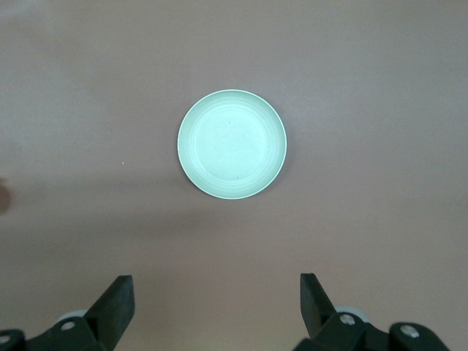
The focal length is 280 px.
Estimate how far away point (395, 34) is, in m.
0.570
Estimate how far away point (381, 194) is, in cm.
61.7
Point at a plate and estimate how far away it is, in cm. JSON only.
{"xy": [231, 142], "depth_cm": 60.0}
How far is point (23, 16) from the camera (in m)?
0.567
